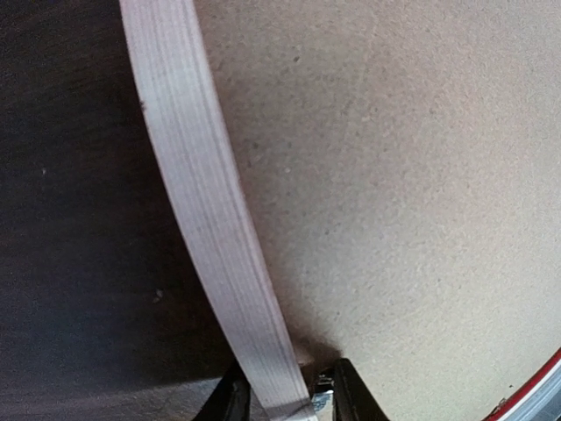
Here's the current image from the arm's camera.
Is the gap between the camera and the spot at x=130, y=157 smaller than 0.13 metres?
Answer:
yep
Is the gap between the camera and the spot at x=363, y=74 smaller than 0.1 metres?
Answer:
yep
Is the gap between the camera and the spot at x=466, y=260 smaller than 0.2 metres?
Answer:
yep
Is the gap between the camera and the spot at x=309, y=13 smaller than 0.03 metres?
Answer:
nope
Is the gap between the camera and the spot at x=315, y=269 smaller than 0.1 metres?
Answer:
yep
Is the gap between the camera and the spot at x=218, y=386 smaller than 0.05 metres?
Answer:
nope
